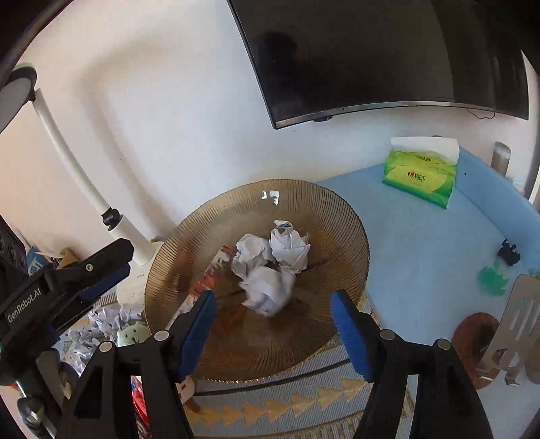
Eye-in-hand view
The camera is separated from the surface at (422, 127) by 32.1 cm.
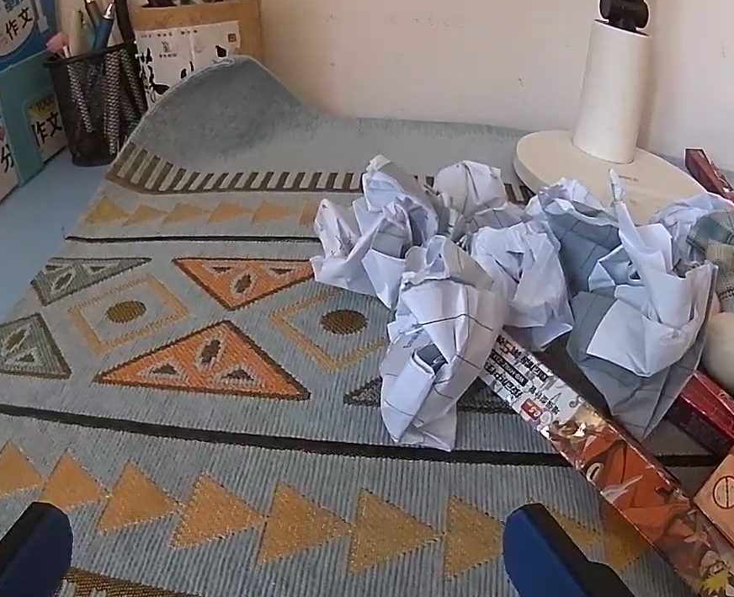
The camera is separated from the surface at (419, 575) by 12.9 cm.
